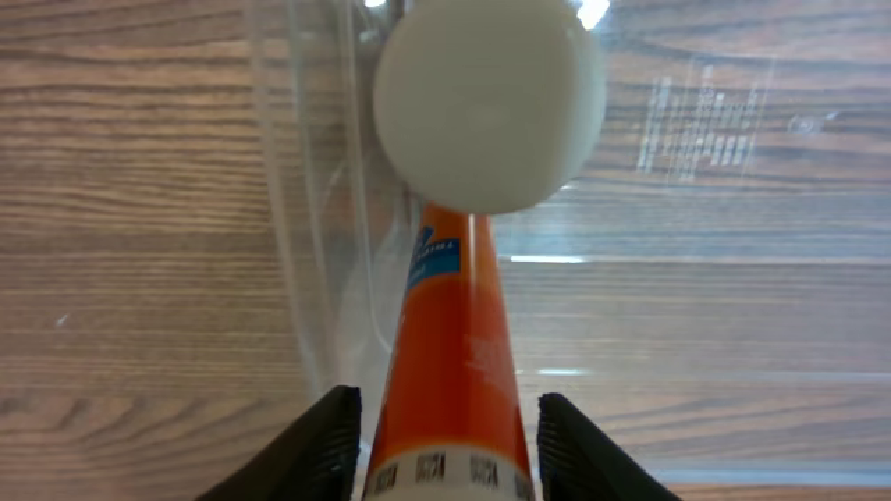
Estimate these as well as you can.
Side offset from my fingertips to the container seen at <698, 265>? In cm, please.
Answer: Right: 10.7 cm.
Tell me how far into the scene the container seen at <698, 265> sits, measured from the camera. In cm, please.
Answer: 19.2 cm.
